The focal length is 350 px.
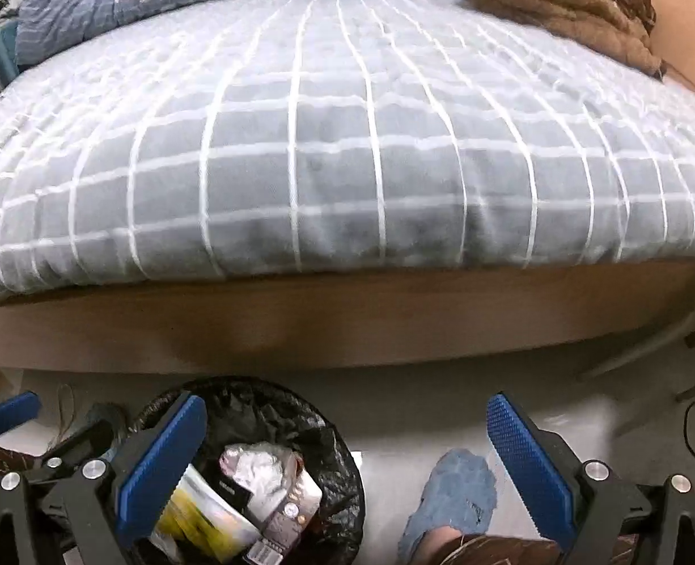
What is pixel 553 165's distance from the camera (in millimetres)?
185

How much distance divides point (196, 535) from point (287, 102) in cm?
45.6

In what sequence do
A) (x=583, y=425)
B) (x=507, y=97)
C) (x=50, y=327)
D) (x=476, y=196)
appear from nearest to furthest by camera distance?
(x=476, y=196) → (x=507, y=97) → (x=50, y=327) → (x=583, y=425)

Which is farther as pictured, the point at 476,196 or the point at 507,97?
the point at 507,97

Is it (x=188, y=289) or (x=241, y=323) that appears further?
(x=241, y=323)

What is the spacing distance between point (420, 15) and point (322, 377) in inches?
24.99

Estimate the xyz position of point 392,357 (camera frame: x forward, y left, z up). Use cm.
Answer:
(36.2, -4.7, -7.8)

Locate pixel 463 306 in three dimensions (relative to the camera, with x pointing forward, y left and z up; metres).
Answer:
(0.286, -0.099, -0.019)

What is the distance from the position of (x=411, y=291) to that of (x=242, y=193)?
146 millimetres

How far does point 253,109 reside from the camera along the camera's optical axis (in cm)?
18.5

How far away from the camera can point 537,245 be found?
195 millimetres

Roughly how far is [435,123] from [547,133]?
8.2 centimetres

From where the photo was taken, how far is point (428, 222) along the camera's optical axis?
0.189 meters

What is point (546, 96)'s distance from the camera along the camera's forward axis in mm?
226

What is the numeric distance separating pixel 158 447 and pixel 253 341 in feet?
0.773

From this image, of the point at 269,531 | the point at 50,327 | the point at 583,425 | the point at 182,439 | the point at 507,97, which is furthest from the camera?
the point at 583,425

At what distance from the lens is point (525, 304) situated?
29.6cm

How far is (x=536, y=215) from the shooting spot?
0.187 m

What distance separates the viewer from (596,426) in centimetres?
53.9

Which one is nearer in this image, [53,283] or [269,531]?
[53,283]

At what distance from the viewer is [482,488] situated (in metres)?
0.455

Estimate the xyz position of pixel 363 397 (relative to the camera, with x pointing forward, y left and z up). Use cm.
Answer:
(59.1, -2.8, -20.1)

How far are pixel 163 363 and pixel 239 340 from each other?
11.6cm
